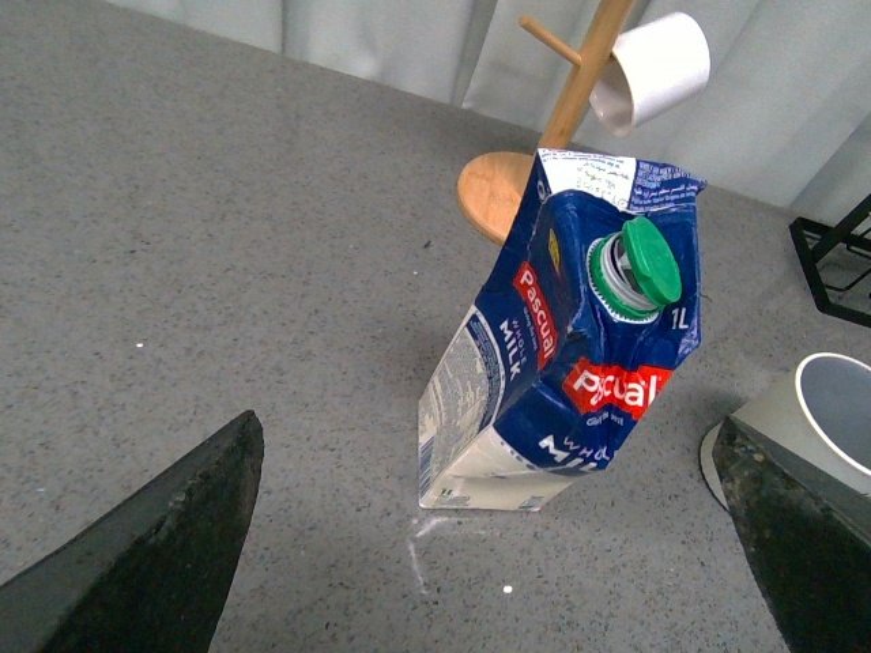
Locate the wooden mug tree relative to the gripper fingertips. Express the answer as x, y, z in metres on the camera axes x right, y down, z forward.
(0.041, -0.156, 0.389)
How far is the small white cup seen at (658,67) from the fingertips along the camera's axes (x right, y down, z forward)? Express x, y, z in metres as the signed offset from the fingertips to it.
(0.148, -0.209, 0.281)
